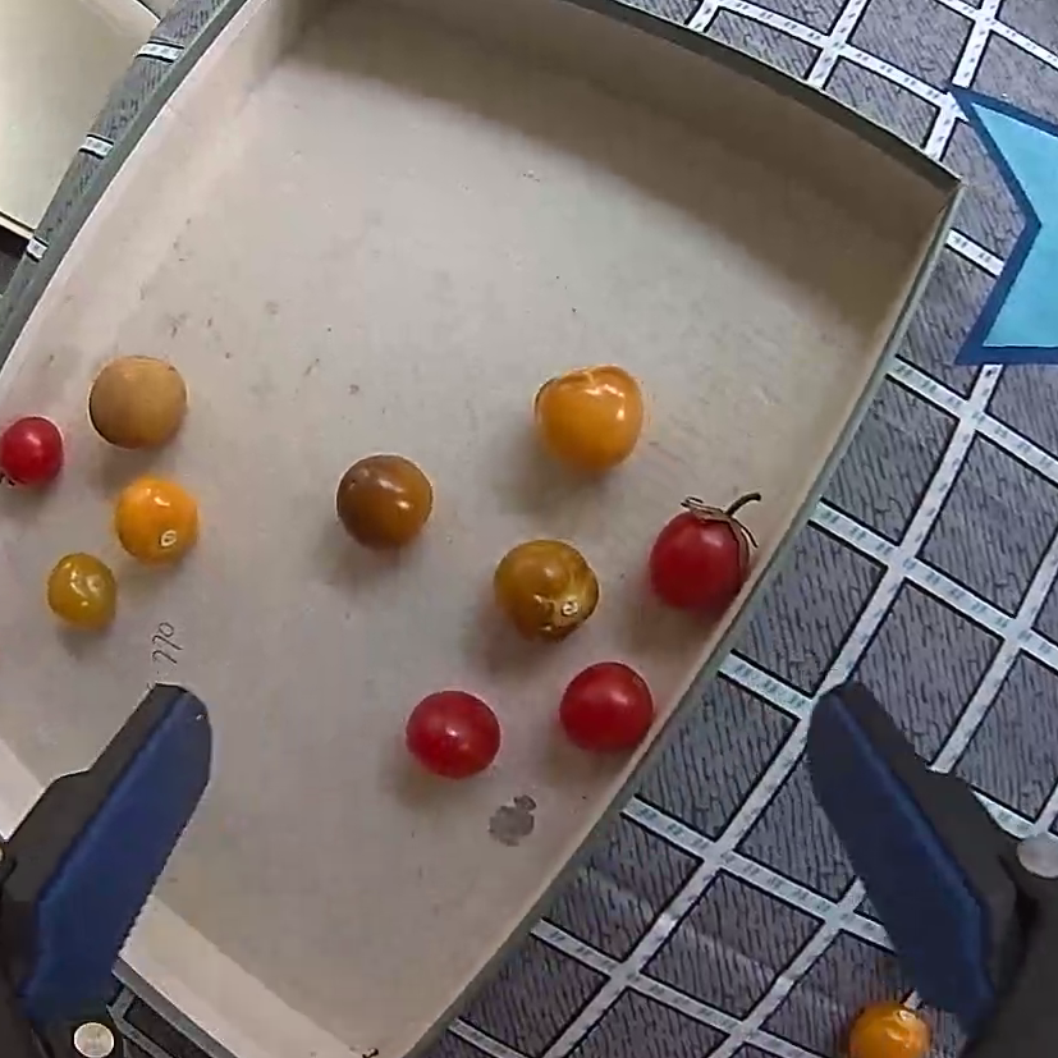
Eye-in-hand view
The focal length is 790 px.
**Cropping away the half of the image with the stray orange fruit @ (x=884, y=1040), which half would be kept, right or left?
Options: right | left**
left

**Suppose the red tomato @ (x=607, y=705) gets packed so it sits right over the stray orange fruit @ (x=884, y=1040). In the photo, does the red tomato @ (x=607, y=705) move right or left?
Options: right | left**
right

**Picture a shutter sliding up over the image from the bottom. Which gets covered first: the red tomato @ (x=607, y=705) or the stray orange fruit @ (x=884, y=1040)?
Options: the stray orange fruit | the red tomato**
the stray orange fruit

